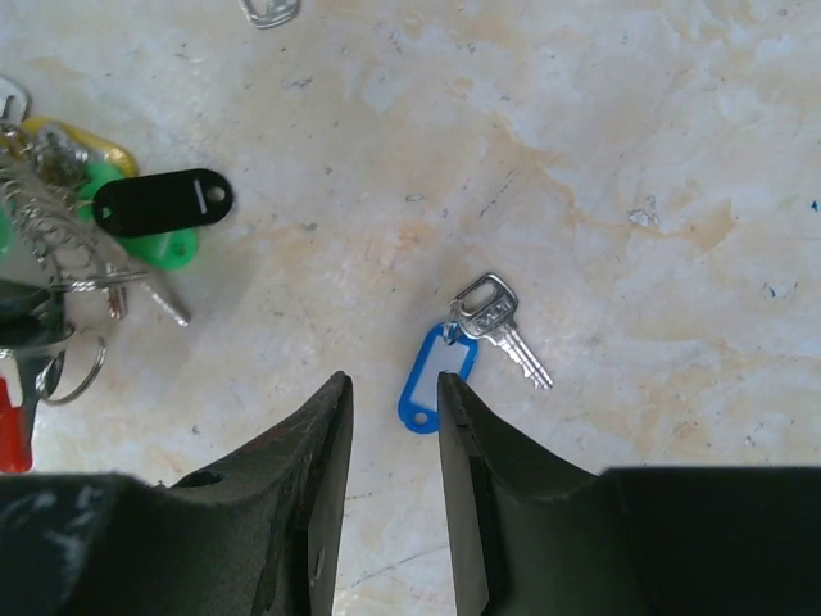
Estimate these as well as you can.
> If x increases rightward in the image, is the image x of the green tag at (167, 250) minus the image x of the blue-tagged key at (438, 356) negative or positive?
negative
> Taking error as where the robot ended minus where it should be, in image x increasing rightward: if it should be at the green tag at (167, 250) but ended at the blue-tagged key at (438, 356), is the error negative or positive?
positive
